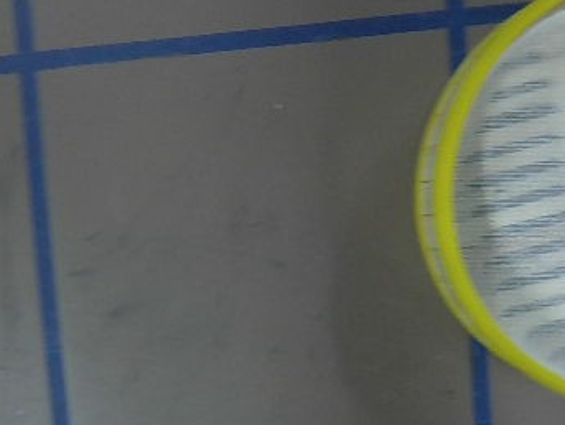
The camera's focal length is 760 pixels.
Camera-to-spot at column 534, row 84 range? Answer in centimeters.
~40.6 cm
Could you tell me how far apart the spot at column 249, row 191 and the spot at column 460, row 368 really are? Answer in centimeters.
~15.5 cm
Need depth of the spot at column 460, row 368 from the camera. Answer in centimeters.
~42.7 cm
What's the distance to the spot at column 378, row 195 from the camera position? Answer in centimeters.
~42.7 cm
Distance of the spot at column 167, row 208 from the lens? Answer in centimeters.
~42.6 cm
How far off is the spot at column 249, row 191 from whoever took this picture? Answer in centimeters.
~42.6 cm
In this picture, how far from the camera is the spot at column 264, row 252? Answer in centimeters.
~42.6 cm
